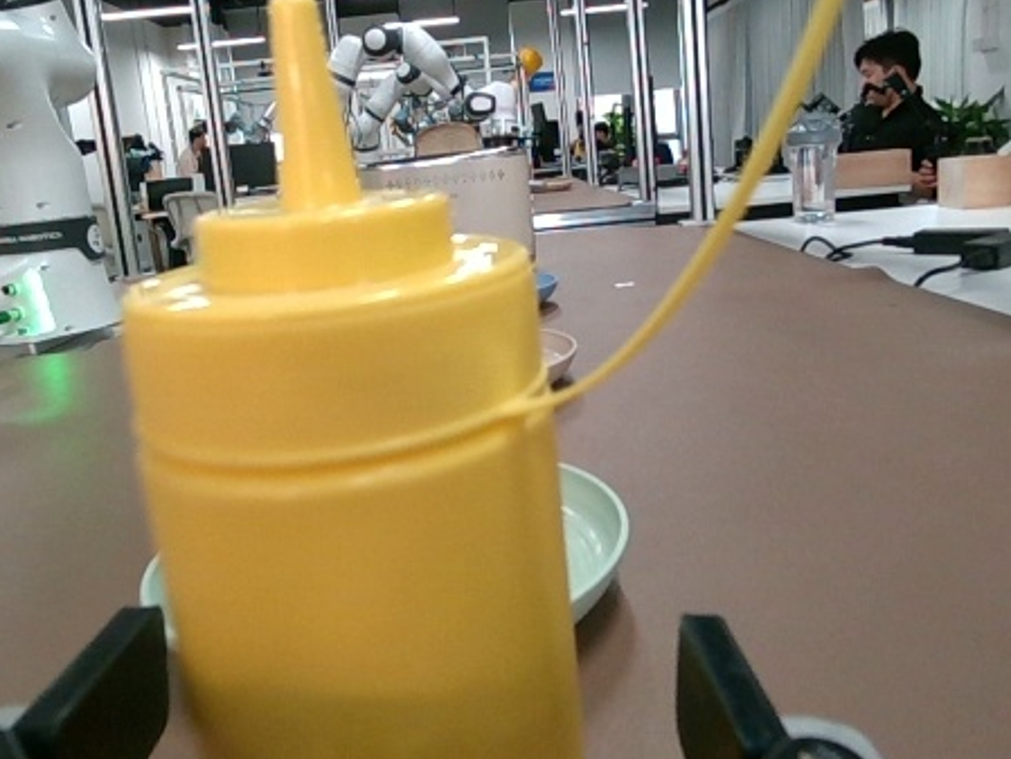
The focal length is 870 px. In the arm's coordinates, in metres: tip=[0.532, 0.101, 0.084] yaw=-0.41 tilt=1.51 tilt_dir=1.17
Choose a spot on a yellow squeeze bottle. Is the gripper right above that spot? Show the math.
Yellow squeeze bottle: at (354, 507)
Going straight down, the gripper lands: below the image
Error right in the image ≈ -0.001 m
Error up in the image ≈ -0.050 m (measured in the arm's xy plane; from this camera angle, the point appears above the landing spot)
Image right, in the arm's axes = (cos(yaw), sin(yaw)) = (cos(-0.41), sin(-0.41)) = (0.917, -0.399)
Image up, in the arm's axes = (-sin(yaw), cos(yaw)) = (0.399, 0.917)
Move = error right × image right + error up × image up = -0.001 × (0.917, -0.399) + (-0.050) × (0.399, 0.917) = (-0.021, -0.045) m
New position = tip + move = (0.532, 0.101) + (-0.021, -0.045) = (0.511, 0.056) m
Length of the move = √((-0.021)² + (-0.045)²) = 0.050 m
Lined up (within 0.02 m)? 0.050 ≥ 0.02, so no
